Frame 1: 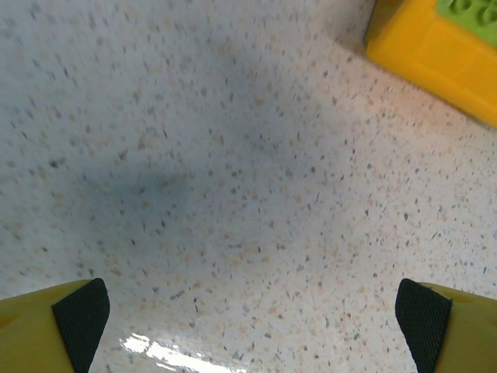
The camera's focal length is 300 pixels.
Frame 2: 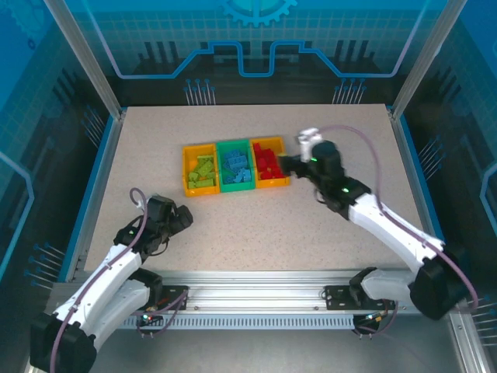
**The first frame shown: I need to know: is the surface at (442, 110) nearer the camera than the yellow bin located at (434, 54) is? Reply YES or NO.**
NO.

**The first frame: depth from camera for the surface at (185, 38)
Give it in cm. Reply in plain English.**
Roughly 14.4 cm from the viewpoint.

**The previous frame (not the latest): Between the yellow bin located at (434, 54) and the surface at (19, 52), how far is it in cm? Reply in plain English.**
Just about 18.1 cm.

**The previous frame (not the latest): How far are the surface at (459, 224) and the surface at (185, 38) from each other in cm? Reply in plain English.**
They're about 19.5 cm apart.

